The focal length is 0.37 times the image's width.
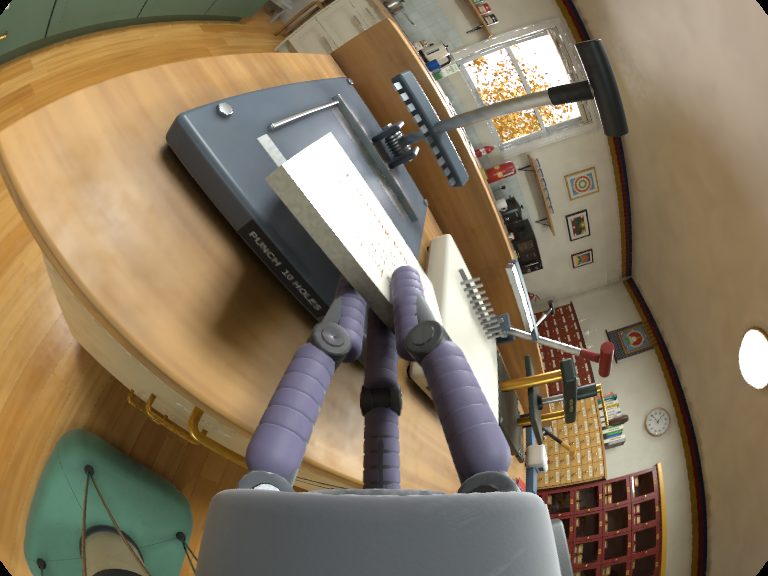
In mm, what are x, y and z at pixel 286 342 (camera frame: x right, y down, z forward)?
(-64, 36, 176)

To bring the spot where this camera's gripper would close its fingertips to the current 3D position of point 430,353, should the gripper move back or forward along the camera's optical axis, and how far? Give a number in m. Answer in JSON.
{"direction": "back", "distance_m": 0.047}

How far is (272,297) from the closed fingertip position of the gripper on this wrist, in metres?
0.09

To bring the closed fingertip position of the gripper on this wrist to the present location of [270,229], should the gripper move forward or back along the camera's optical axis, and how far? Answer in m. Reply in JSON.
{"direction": "forward", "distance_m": 0.022}

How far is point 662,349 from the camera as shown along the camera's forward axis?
79.32 inches

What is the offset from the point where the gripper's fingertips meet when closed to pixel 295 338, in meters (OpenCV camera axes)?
(-0.058, 0.027, 0.054)

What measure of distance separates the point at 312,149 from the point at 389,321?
8.6 centimetres

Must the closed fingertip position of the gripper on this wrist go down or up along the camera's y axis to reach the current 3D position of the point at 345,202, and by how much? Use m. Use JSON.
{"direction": "up", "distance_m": 0.046}

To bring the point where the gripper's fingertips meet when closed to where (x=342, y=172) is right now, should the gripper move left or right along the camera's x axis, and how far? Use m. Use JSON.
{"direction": "left", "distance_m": 0.021}

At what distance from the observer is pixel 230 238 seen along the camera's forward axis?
158 millimetres

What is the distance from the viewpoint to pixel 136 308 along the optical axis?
3.87 inches

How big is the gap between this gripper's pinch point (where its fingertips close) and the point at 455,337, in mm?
221

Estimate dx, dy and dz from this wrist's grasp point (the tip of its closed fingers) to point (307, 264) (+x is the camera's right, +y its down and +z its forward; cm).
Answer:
(-4.5, -2.2, 4.1)

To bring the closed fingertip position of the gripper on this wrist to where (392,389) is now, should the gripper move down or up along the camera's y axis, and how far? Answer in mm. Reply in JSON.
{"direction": "down", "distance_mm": 33}

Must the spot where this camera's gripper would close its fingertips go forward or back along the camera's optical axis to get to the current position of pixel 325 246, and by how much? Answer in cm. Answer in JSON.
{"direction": "back", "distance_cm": 2.9}

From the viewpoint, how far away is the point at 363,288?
0.11m

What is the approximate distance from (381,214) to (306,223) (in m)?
0.10

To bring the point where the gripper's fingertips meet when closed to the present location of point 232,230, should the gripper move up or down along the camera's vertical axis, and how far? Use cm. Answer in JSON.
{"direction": "up", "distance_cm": 4.4}

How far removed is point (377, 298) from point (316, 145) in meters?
0.08

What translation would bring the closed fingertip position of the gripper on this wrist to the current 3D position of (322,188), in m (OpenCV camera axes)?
(-0.023, -0.046, -0.024)
